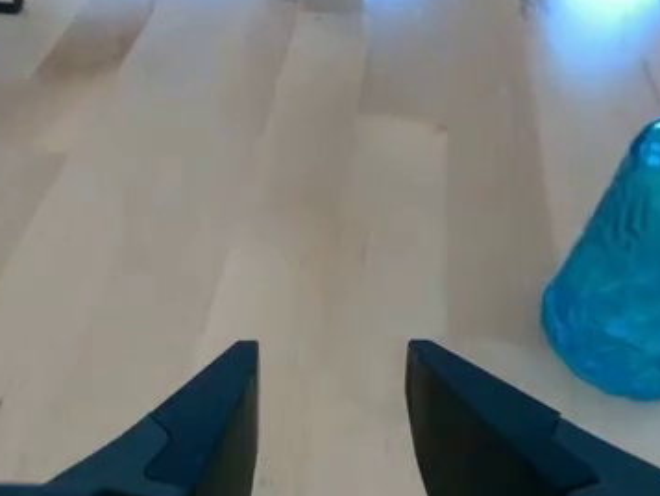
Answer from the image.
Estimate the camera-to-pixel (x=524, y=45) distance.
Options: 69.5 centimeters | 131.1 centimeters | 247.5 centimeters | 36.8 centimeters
36.8 centimeters
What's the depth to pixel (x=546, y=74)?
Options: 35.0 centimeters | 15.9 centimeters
35.0 centimeters
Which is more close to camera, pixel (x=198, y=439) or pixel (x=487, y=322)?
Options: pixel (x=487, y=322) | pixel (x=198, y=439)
pixel (x=198, y=439)
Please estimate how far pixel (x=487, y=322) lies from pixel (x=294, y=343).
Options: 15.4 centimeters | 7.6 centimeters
7.6 centimeters
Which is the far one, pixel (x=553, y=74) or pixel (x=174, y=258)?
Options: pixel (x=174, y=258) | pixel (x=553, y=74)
pixel (x=553, y=74)
